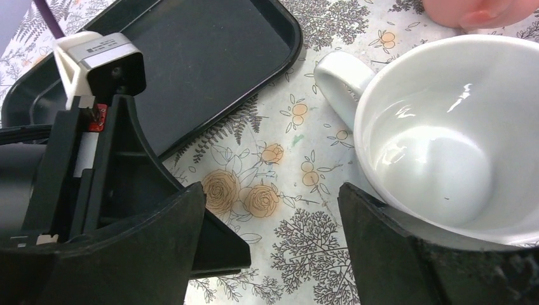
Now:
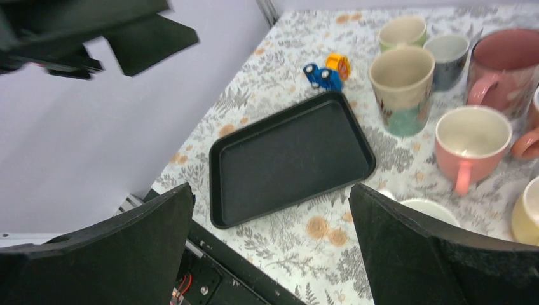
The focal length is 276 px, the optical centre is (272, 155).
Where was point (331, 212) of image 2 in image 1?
[239, 154]
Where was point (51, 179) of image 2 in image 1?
out of view
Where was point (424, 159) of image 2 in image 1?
[388, 6]
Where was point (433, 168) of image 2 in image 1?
[409, 16]
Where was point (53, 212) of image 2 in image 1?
out of view
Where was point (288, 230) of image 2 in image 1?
hidden
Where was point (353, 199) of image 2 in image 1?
on the gripper
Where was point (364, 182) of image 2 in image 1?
[289, 79]
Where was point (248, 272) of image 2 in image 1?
out of view
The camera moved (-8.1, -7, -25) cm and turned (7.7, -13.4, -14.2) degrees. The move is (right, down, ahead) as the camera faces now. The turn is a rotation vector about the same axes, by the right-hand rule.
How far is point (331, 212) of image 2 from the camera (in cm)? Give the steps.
Match in image 1: (239, 154)
Lens distortion: small
Corrected for the turn = (239, 154) rotated by (-7.7, 13.4, 14.2) degrees = (300, 191)
Disparity in x = 300 - 331 = -31 px
Pixels from centre = 300 - 272 = 28 px
Depth = (focal length × move right - pixels from centre × move ahead) / disparity = (276 × (-8.1) - 28 × (-25)) / (-31) = (-2235.6 - (-700)) / (-31) = -1535.6 / (-31) = 49.5 cm
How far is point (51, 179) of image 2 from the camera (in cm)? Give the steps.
Match in image 1: out of view, so can't triangulate
Depth by eye ≈ 60.6 cm
